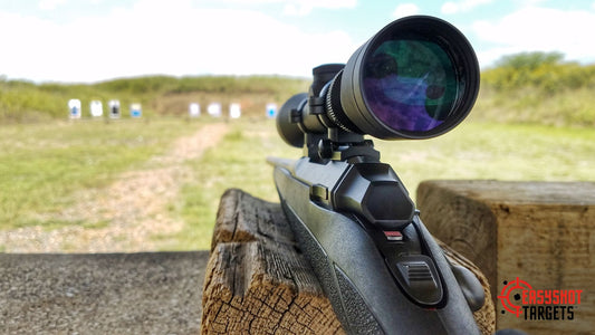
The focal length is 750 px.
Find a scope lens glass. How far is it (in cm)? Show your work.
Pixel: (410, 84)
Opposite edges: (372, 50), (447, 117)
Span in the image = sqrt((447 - 372)^2 + (117 - 50)^2) = 101 px
True span: about 3.5 cm
Distance from the camera = focal length * true span / span in the image = 750 * 3.5 / 101 = 26.0 cm
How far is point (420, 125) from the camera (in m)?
0.258
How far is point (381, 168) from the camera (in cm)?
27.7
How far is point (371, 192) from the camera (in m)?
0.262
